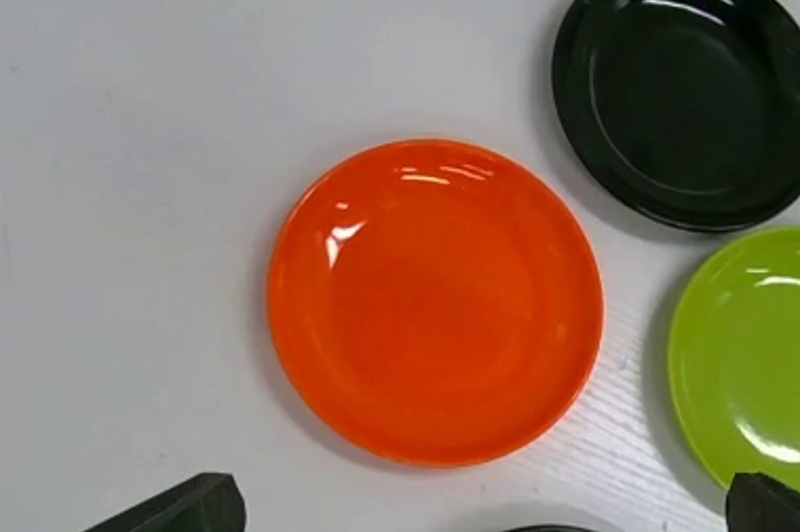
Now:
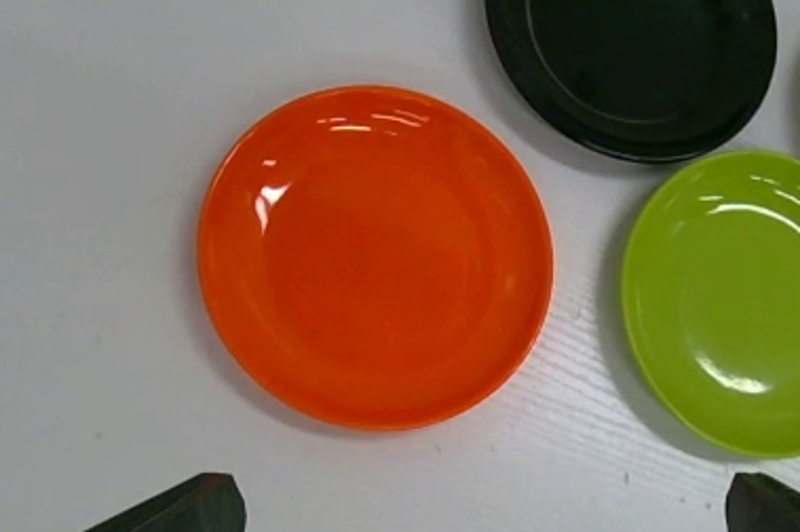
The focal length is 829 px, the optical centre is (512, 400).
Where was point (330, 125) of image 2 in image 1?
[400, 174]
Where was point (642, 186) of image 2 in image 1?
[693, 254]
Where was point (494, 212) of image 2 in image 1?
[549, 263]
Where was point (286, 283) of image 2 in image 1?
[348, 322]
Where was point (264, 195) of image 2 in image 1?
[334, 235]
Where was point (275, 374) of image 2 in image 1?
[334, 407]
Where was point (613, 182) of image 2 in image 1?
[664, 249]
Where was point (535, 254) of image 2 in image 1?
[586, 305]
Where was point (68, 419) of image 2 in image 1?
[136, 439]
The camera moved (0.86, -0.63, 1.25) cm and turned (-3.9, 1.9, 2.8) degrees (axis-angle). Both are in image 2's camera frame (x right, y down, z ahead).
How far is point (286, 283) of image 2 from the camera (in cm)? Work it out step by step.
In image 1: (348, 322)
Lens distortion: small
Without the rotation = (348, 322) rotated by (3.9, -1.9, -2.8) degrees = (313, 273)
Shift in x = 313 - 286 = 27 px
Pixels from centre = 313 - 512 = -199 px
Depth = (focal length * move right - pixels from centre * move ahead) / shift = (829 * 0.86 - (-199) * 1.25) / 27 = (712.94 - (-248.75)) / 27 = 961.69 / 27 = 35.6 cm
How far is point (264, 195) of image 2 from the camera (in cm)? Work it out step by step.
In image 1: (334, 235)
Lens distortion: small
Without the rotation = (334, 235) rotated by (3.9, -1.9, -2.8) degrees = (292, 184)
Shift in x = 292 - 264 = 28 px
Pixels from centre = 292 - 512 = -220 px
Depth = (focal length * move right - pixels from centre * move ahead) / shift = (829 * 0.86 - (-220) * 1.25) / 28 = (712.94 - (-275)) / 28 = 987.94 / 28 = 35.3 cm
